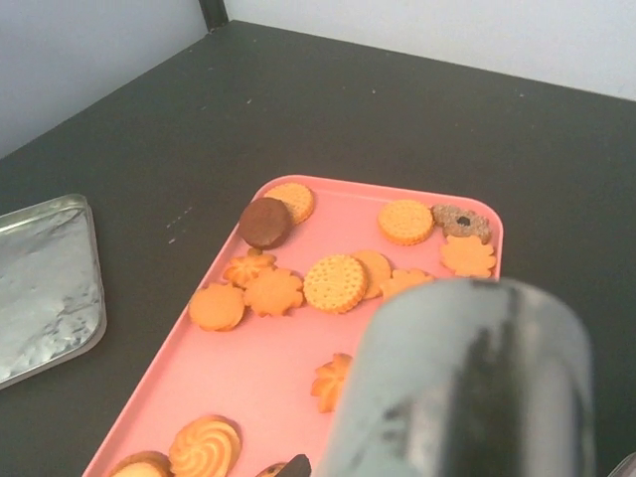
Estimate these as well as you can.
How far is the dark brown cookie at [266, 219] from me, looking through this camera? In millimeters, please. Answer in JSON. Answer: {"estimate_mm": 356}
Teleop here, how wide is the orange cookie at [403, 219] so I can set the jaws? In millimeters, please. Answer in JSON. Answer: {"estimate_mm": 45}
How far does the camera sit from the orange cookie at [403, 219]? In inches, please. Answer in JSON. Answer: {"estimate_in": 14.3}
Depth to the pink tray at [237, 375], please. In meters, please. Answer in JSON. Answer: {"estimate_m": 0.292}
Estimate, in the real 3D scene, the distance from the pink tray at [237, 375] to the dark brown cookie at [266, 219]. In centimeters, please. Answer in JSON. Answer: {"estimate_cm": 12.7}
